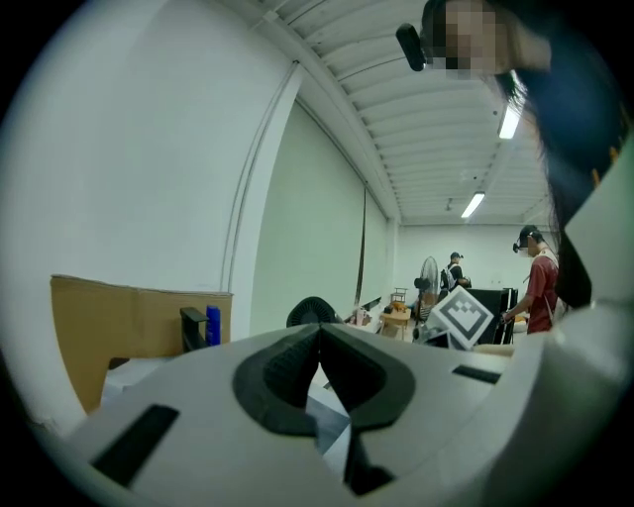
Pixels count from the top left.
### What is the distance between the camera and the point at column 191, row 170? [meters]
About 0.373 m.

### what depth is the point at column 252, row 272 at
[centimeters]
About 55.6 cm.

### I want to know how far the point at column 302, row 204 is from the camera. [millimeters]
About 1085 mm.

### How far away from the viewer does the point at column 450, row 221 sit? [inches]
About 128.8 in.

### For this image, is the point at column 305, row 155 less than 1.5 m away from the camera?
Yes.

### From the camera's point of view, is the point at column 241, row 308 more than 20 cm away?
Yes.

